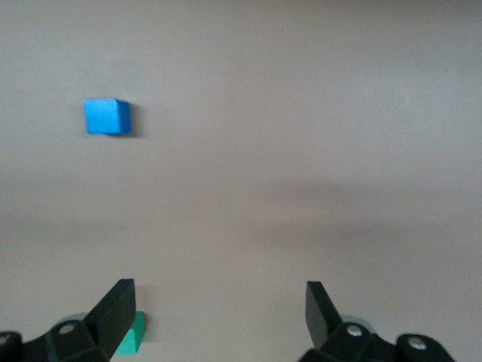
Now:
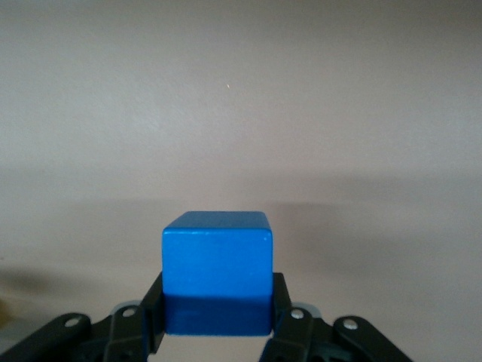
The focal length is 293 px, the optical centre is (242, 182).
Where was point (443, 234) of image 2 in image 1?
[224, 120]
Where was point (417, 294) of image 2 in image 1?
[211, 160]
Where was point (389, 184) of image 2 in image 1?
[188, 86]
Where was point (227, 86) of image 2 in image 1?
[78, 16]
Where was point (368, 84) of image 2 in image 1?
[171, 19]
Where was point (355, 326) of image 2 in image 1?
on the gripper
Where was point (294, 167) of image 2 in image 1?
[127, 74]
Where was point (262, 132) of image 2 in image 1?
[104, 49]
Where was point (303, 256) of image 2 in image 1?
[137, 135]
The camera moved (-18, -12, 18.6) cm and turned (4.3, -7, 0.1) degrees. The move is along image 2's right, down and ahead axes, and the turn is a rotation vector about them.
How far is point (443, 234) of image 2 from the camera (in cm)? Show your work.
Match in image 1: (224, 120)
Lens distortion: small
Corrected for the turn = (224, 120) rotated by (-4.3, 7, -0.1) degrees = (260, 143)
Shift in x = 260 - 443 = -183 px
Pixels from centre = 260 - 242 = 18 px
Depth = (focal length * move right - pixels from centre * move ahead) / shift = (293 * (-18) - 18 * 18.6) / (-183) = (-5274 - 334.8) / (-183) = -5608.8 / (-183) = 30.6 cm
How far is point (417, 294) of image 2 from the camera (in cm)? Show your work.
Match in image 1: (211, 160)
Lens distortion: small
Corrected for the turn = (211, 160) rotated by (-4.3, 7, -0.1) degrees = (247, 182)
Shift in x = 247 - 417 = -170 px
Pixels from centre = 247 - 242 = 5 px
Depth = (focal length * move right - pixels from centre * move ahead) / shift = (293 * (-18) - 5 * 18.6) / (-170) = (-5274 - 93) / (-170) = -5367 / (-170) = 31.6 cm
